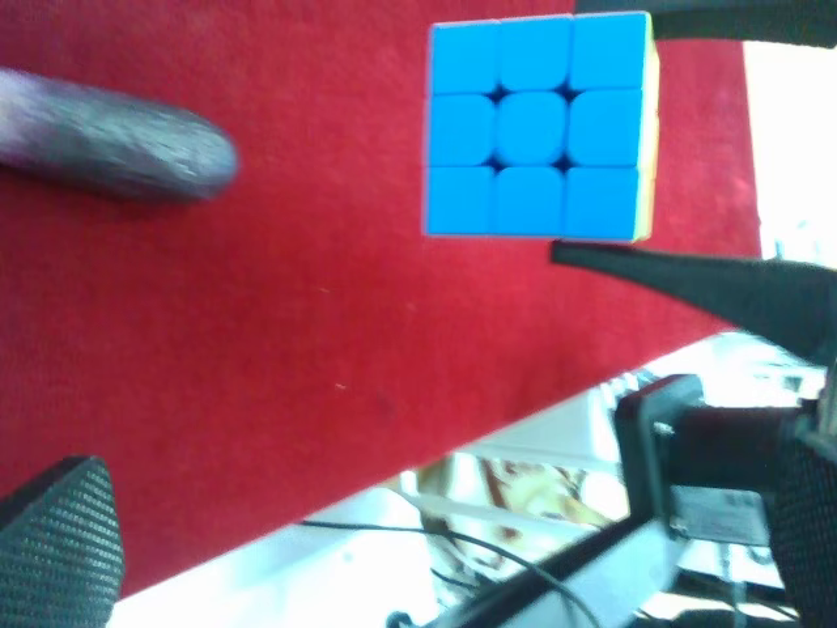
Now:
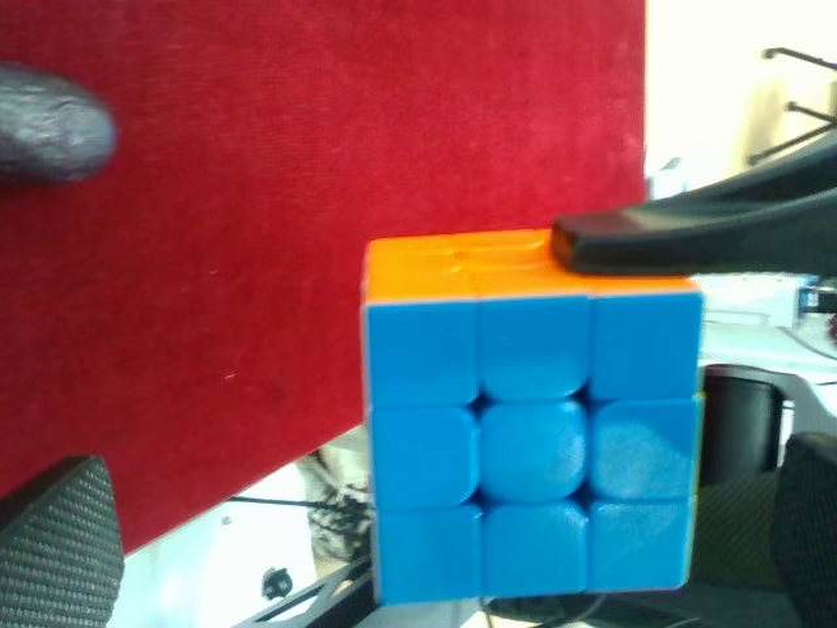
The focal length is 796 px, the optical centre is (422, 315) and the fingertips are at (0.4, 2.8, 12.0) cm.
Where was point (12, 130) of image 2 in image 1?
[149, 147]
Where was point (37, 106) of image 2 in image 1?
[169, 130]
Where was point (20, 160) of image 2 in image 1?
[156, 174]
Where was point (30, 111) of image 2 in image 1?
[164, 133]
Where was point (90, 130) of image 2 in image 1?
[215, 151]
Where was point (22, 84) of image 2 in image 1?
[156, 112]
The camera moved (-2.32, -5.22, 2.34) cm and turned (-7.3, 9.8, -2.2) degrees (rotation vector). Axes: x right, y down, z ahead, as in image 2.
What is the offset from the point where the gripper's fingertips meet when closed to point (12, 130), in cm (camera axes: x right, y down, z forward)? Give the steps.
In image 1: (149, 147)
Lens distortion: small
Without the rotation = (149, 147) rotated by (7.3, -9.8, 2.2) degrees = (-19, 4)
Disparity in y = 4 − 130 = -126 px
Pixels from centre = 4 − 315 = -311 px
Depth = (focal length × move down − pixels from centre × move ahead) / disparity = (796 × (-5.22) − (-311) × 2.34) / (-126) = (-4155.12 − (-727.74)) / (-126) = -3427.38 / (-126) = 27.2 cm
Right of the camera ≈ -13.8 cm
Down from the camera ≈ -6.3 cm
From the fingertips = (right, down, depth) − fingertips = (-13.8, -6.3, 27.2) − (0.4, 2.8, 12.0) = (-14.2, -9.1, 15.2) cm
Between the fingers? no
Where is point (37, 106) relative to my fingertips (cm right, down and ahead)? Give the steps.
In image 1: (169, 130)
Lens distortion: small
Without the rotation = (169, 130) rotated by (7.3, -9.8, 2.2) degrees = (5, -13)
Disparity in y = -13 − 106 = -119 px
Pixels from centre = -13 − 315 = -328 px
Depth = (focal length × move down − pixels from centre × move ahead) / disparity = (796 × (-5.22) − (-328) × 2.34) / (-119) = (-4155.12 − (-767.52)) / (-119) = -3387.6 / (-119) = 28.5 cm
Right of the camera ≈ -13.6 cm
Down from the camera ≈ -7.4 cm
From the fingertips = (right, down, depth) − fingertips = (-13.6, -7.4, 28.5) − (0.4, 2.8, 12.0) = (-14.0, -10.2, 16.5) cm
Between the fingers? no
